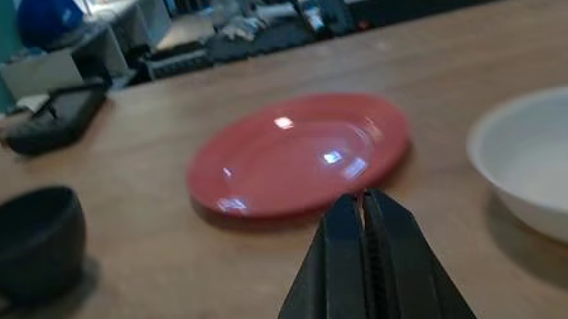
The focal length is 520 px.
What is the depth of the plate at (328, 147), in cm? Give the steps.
True size ≈ 20.6 cm
Edges: (188, 183), (407, 128)
Size in the image = √((407 − 188)² + (183 − 128)²) = 226 px
Distance from the camera = focal length × true size ÷ size in the image = 520 × 20.6 ÷ 226 = 47.4 cm
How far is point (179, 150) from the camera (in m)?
0.583
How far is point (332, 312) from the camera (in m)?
0.072
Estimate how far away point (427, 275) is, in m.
0.080
